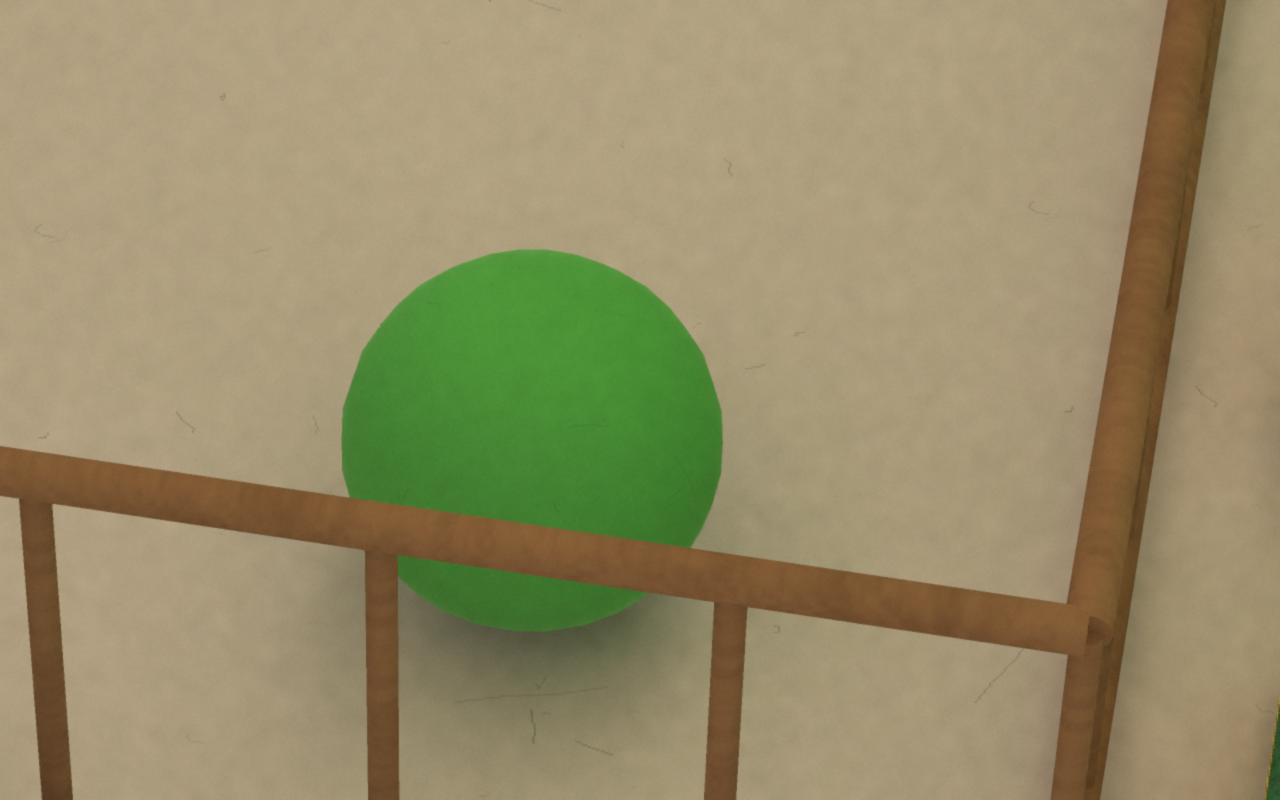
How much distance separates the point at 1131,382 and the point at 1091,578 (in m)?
0.036

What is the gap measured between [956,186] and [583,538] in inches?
7.98

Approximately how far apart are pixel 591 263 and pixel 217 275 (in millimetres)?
90

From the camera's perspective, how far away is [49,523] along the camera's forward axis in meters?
0.796

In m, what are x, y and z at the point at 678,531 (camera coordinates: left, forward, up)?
(-0.006, 0.877, -0.019)

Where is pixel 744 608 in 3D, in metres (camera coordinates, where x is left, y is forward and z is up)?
(-0.014, 0.784, -0.027)

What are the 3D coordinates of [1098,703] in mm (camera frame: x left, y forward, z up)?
(-66, 860, -44)

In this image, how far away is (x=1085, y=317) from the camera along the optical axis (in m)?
0.949

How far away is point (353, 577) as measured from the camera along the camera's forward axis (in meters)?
0.908

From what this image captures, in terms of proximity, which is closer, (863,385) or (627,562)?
(627,562)

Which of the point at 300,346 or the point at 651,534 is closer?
the point at 651,534

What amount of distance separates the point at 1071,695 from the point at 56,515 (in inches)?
7.77

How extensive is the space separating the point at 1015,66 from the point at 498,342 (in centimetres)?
15.4

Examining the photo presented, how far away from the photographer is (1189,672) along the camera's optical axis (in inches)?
35.41

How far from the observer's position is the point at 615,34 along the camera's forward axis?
0.990 m

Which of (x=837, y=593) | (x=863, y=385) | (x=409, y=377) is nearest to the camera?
(x=837, y=593)

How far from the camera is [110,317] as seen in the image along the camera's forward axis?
0.944 metres

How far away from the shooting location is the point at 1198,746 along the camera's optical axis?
2.919ft

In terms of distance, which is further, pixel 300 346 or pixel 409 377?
pixel 300 346

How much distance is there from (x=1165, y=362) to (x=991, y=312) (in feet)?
0.102

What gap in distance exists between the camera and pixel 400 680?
89.5cm

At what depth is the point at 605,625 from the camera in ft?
2.962

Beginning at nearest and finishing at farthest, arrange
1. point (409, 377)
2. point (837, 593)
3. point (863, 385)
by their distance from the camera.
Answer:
point (837, 593), point (409, 377), point (863, 385)
